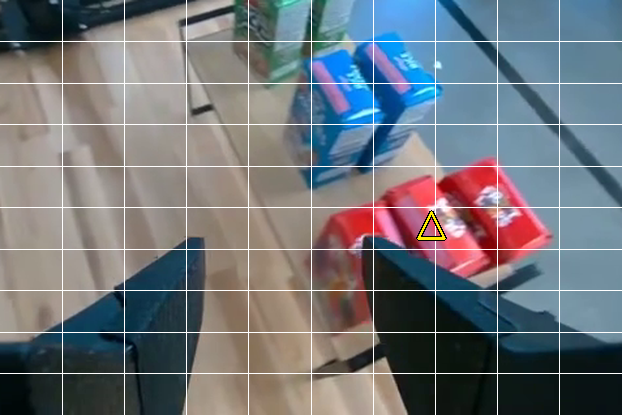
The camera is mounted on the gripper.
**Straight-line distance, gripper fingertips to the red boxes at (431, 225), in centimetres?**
21.5 cm

